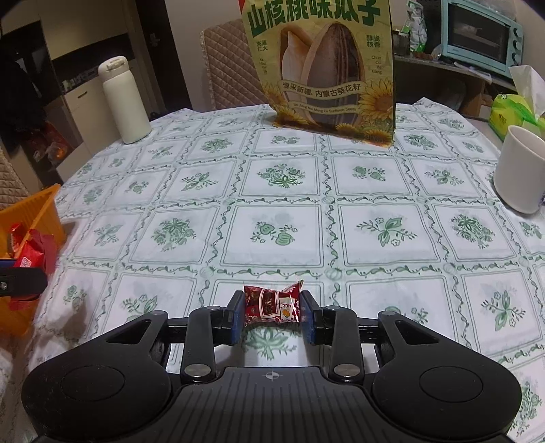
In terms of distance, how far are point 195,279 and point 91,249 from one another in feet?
0.51

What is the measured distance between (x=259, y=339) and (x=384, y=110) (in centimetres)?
29.3

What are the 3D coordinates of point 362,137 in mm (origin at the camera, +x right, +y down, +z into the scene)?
(127, -138, 322)

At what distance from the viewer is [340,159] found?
29.1 cm

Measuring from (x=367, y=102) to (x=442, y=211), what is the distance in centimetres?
16.3

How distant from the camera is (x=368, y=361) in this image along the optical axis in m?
0.13

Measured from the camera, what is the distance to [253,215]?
24.3cm

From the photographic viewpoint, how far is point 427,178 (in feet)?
0.83

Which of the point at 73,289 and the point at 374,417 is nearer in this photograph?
the point at 374,417

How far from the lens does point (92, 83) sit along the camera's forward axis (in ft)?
5.19

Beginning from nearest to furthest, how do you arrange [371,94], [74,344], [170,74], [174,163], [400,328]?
[400,328], [74,344], [371,94], [174,163], [170,74]

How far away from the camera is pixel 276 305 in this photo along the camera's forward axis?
0.460 feet

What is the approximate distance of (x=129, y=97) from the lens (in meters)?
0.38

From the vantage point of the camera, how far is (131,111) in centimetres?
40.1

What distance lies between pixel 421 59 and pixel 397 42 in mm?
107

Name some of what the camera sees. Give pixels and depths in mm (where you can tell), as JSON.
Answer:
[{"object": "tray", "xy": [34, 211]}, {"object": "small dark red snack packet", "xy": [272, 304], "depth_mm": 140}]

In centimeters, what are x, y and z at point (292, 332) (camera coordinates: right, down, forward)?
(1.4, 6.5, 16.3)

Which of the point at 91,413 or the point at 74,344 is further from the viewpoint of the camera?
the point at 74,344
